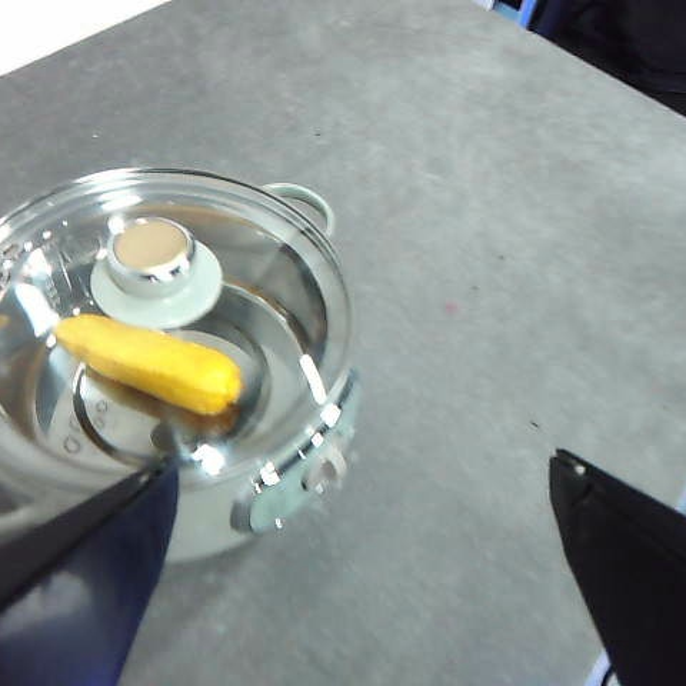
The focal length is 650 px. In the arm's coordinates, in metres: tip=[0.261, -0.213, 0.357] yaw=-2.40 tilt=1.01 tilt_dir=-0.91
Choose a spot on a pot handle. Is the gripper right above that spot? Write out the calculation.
Pot handle: pixel (16, 520)
Spot straight below the gripper: below the image
Offset right in the image ≈ -0.157 m
Offset up in the image ≈ 0.073 m
Image right, in the arm's axes = (cos(yaw), sin(yaw)) = (cos(-2.40), sin(-2.40)) = (-0.737, -0.675)
Image up, in the arm's axes = (-sin(yaw), cos(yaw)) = (0.675, -0.737)
Move = offset right * image right + offset up * image up = -0.157 * (-0.737, -0.675) + 0.073 * (0.675, -0.737) = (0.165, 0.052) m
New position = tip + move = (0.261, -0.213) + (0.165, 0.052) = (0.426, -0.161) m
Distance to move = sqrt(0.165^2 + 0.052^2) = 0.173 m
Lined up (within 0.02 m)? 0.173 >= 0.02, so no
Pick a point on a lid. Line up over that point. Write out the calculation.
Lid: pixel (197, 256)
Spot straight below the gripper: below the image
Offset right in the image ≈ -0.078 m
Offset up in the image ≈ 0.204 m
Image right, in the arm's axes = (cos(yaw), sin(yaw)) = (cos(-2.40), sin(-2.40)) = (-0.737, -0.675)
Image up, in the arm's axes = (-sin(yaw), cos(yaw)) = (0.675, -0.737)
Move = offset right * image right + offset up * image up = -0.078 * (-0.737, -0.675) + 0.204 * (0.675, -0.737) = (0.195, -0.098) m
New position = tip + move = (0.261, -0.213) + (0.195, -0.098) = (0.456, -0.311) m
Distance to move = sqrt(0.195^2 + (-0.098)^2) = 0.218 m
Lined up before moving (within 0.02 m)? 0.218 >= 0.02, so no
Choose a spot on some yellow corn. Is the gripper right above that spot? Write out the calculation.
Yellow corn: pixel (193, 378)
Spot straight below the gripper: below the image
Offset right in the image ≈ -0.087 m
Offset up in the image ≈ 0.187 m
Image right, in the arm's axes = (cos(yaw), sin(yaw)) = (cos(-2.40), sin(-2.40)) = (-0.737, -0.675)
Image up, in the arm's axes = (-sin(yaw), cos(yaw)) = (0.675, -0.737)
Move = offset right * image right + offset up * image up = -0.087 * (-0.737, -0.675) + 0.187 * (0.675, -0.737) = (0.190, -0.079) m
New position = tip + move = (0.261, -0.213) + (0.190, -0.079) = (0.451, -0.292) m
Distance to move = sqrt(0.190^2 + (-0.079)^2) = 0.206 m
Lined up (within 0.02 m)? 0.206 >= 0.02, so no
